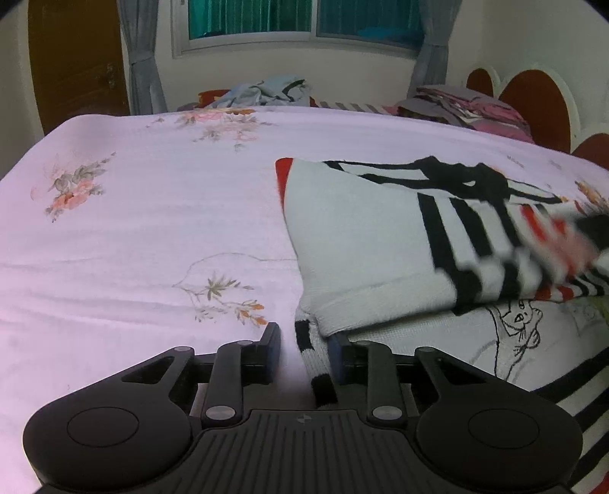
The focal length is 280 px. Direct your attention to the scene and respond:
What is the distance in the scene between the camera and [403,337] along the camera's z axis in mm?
150

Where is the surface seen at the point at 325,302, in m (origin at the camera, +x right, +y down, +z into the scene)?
(0.012, 0.022, 0.162)

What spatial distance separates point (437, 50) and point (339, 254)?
206.1cm

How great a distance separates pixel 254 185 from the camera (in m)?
0.272

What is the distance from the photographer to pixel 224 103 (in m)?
1.056

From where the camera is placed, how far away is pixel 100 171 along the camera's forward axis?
281 millimetres

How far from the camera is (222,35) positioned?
128.9 cm

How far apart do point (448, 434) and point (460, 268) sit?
164mm

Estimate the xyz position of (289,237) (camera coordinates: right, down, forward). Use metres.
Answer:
(-0.012, -0.020, 0.217)

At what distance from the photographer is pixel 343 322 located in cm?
14.9

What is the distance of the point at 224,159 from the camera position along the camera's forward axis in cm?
31.2

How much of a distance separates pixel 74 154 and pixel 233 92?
99.5 centimetres

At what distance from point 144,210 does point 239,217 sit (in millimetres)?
95

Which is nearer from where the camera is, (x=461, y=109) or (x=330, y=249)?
(x=330, y=249)

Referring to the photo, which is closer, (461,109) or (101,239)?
(101,239)

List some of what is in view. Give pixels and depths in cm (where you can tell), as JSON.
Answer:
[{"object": "brown door", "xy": [76, 57]}, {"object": "small white knit sweater", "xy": [354, 243], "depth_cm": 19.8}, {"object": "line drawing", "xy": [518, 323], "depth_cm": 16.6}, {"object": "striped cuff", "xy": [316, 361], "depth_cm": 14.3}]

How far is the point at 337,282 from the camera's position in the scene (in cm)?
17.3

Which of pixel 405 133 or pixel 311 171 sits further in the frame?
pixel 405 133
